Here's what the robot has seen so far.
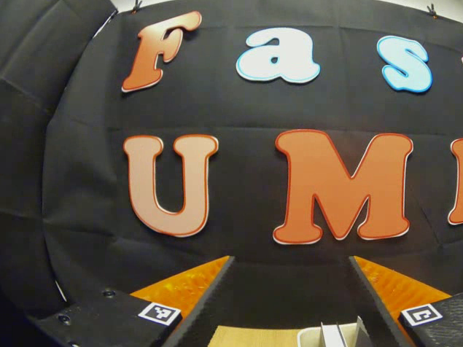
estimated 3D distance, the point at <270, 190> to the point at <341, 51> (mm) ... 490
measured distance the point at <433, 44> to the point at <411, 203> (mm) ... 651
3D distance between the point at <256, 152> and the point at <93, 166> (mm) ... 524
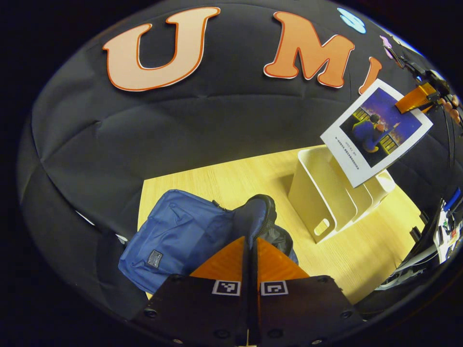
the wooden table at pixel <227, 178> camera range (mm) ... 589
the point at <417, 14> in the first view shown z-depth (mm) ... 469
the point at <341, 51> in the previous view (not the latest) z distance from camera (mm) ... 523
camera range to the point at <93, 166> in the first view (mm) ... 660
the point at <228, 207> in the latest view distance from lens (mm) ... 493
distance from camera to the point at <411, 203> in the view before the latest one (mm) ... 469
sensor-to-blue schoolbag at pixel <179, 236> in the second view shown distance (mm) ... 314
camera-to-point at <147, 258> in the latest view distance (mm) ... 256
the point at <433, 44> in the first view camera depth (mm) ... 458
